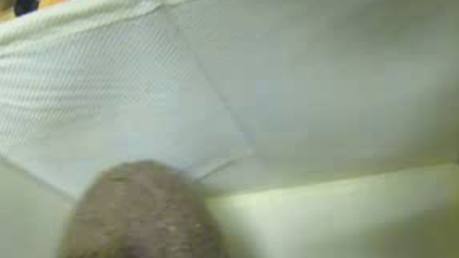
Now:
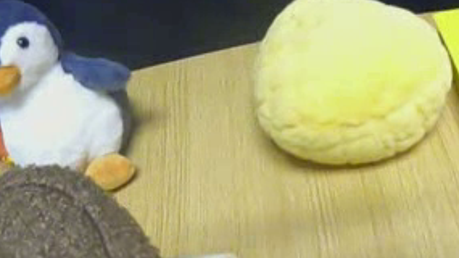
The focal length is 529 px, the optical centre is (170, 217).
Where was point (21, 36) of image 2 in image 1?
out of view
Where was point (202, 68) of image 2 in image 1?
out of view
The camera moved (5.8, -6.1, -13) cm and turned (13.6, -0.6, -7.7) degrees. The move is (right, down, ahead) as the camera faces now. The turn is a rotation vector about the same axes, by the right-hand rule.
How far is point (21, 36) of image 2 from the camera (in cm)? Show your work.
In image 1: out of view, so can't triangulate
Estimated depth ≈ 39.6 cm
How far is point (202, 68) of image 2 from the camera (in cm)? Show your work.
In image 1: out of view, so can't triangulate
Estimated depth ≈ 56.0 cm
